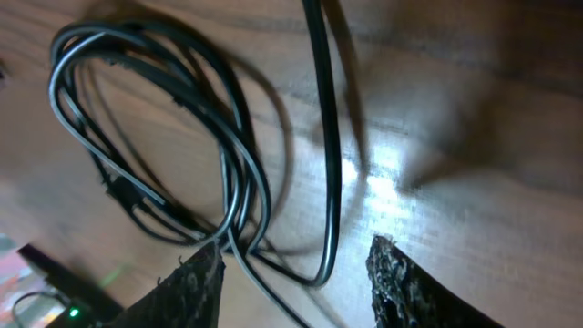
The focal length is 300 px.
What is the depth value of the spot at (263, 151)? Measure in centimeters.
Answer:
12.5 cm.
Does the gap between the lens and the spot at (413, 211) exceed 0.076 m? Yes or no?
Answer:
Yes.
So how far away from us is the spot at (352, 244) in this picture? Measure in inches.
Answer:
5.1 in.
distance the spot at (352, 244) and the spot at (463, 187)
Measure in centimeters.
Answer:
5.4 cm.
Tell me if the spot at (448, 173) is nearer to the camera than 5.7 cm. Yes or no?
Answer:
No.
